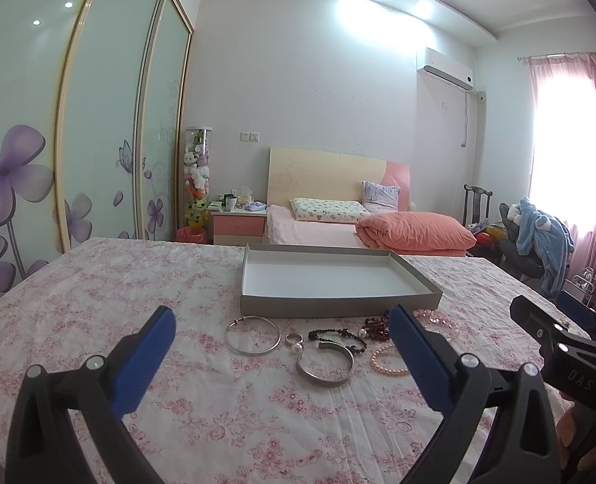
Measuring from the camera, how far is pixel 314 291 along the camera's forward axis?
421 millimetres

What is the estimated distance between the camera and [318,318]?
351 millimetres

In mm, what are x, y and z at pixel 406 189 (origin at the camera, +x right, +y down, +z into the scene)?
(1170, -559, 2531)

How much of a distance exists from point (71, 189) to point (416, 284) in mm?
1248

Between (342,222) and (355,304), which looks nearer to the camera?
(355,304)

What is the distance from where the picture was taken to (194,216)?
2157 mm

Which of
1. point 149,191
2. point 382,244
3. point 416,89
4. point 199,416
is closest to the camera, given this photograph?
point 199,416

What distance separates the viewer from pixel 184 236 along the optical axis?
1996mm

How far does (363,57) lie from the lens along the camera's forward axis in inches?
83.00

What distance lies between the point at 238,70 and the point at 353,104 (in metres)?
1.185

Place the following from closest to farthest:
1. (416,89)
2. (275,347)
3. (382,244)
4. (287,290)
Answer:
(275,347) < (287,290) < (382,244) < (416,89)

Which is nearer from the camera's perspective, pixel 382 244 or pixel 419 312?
pixel 419 312

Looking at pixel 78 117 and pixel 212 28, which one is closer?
pixel 78 117

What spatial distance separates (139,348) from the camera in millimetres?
70

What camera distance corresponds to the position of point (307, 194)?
2402mm

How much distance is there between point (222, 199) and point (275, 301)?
217.6 centimetres

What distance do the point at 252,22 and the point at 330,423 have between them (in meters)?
2.907

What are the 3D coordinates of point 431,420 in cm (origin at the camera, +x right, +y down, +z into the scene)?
(13.5, 17.5, 18.2)

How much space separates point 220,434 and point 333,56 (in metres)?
2.817

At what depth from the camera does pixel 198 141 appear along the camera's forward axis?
2000 millimetres

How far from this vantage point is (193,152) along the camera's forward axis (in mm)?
1994

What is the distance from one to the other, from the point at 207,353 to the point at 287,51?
8.662 feet

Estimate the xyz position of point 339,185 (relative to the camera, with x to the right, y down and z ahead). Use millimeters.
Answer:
(408, -544, 2428)
